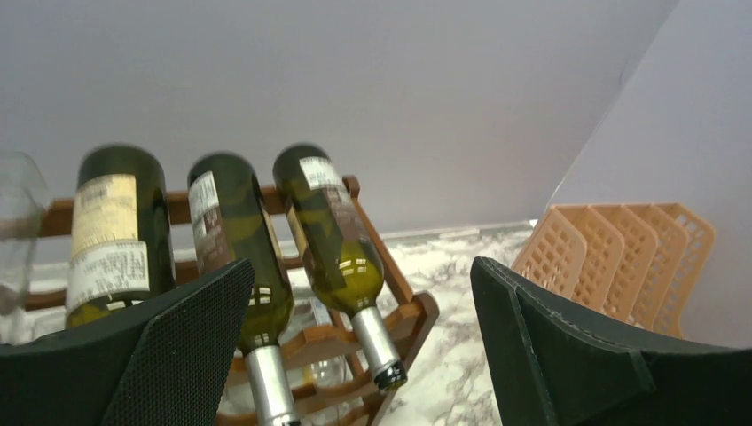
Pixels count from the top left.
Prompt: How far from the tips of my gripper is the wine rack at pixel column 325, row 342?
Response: Roughly 20.5 centimetres

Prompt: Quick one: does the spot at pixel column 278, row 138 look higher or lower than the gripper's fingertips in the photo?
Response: Higher

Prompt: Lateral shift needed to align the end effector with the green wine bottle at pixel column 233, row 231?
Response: Left 12.4 centimetres

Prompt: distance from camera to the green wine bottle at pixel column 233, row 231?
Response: Roughly 34.6 centimetres

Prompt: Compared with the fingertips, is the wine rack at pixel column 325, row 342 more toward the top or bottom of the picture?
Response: Bottom

